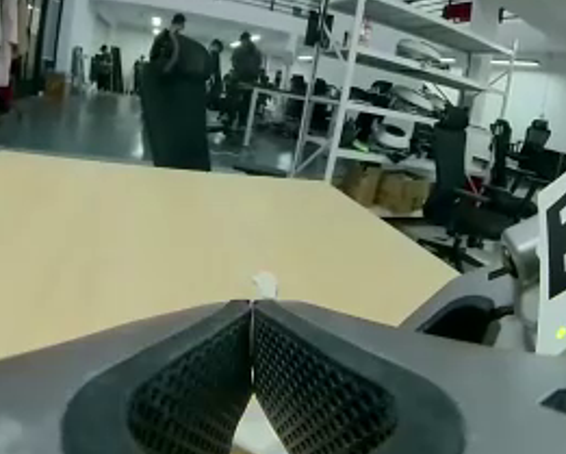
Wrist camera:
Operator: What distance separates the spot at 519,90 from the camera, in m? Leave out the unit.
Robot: 4.964
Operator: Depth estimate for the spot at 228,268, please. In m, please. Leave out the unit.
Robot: 0.499
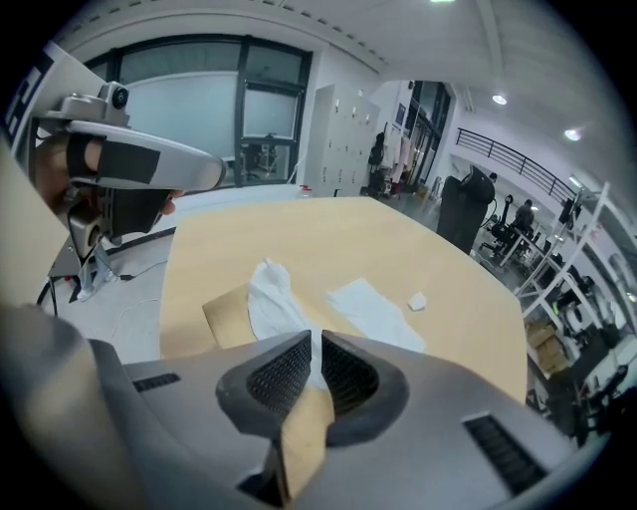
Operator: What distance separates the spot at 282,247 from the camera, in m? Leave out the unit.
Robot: 0.363
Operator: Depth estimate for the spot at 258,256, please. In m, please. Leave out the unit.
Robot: 0.327
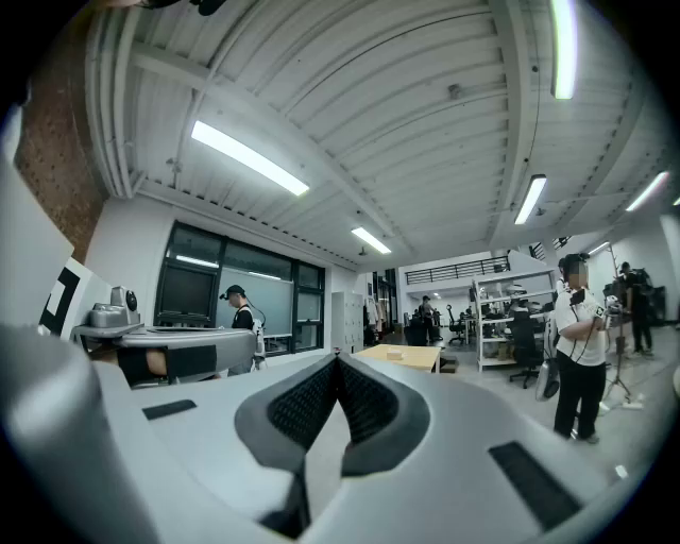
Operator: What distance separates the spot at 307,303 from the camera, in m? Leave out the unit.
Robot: 3.829
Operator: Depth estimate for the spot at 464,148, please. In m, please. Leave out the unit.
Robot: 1.133
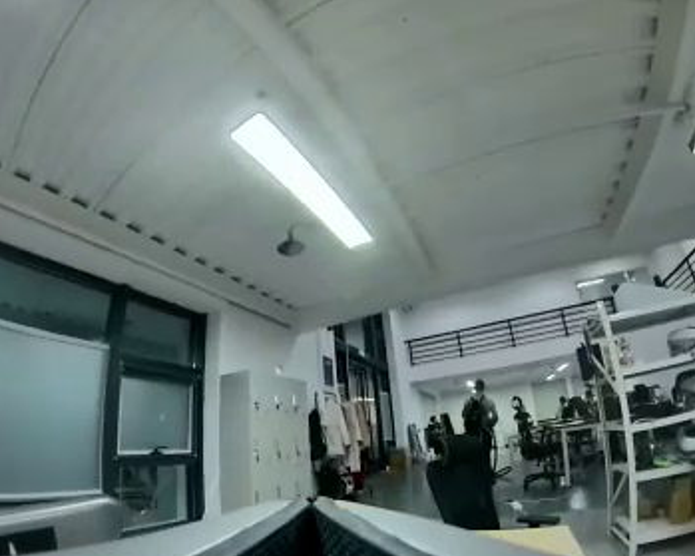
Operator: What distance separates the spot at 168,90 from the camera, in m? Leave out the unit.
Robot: 1.324
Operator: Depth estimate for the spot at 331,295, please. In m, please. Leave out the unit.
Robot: 3.597
